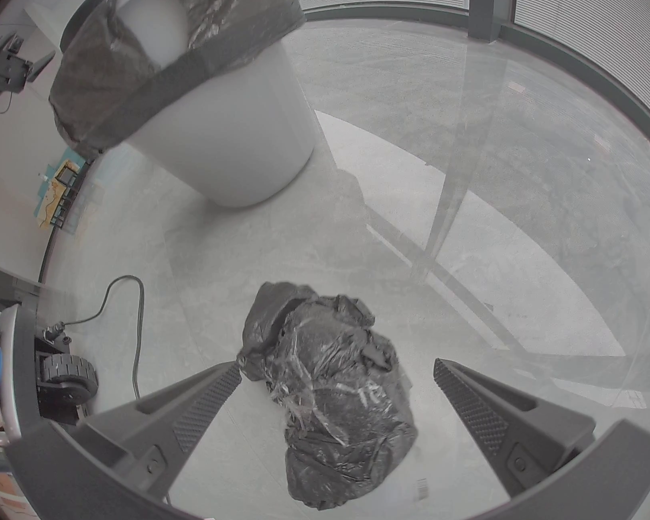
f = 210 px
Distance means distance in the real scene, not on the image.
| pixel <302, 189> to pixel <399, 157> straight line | 13.6 cm. |
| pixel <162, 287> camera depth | 29.8 cm. |
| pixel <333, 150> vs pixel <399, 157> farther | Pixel <333, 150>. |
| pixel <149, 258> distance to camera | 34.5 cm. |
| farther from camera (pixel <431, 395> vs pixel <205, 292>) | Pixel <205, 292>. |
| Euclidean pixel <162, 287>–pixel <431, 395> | 40.3 cm. |
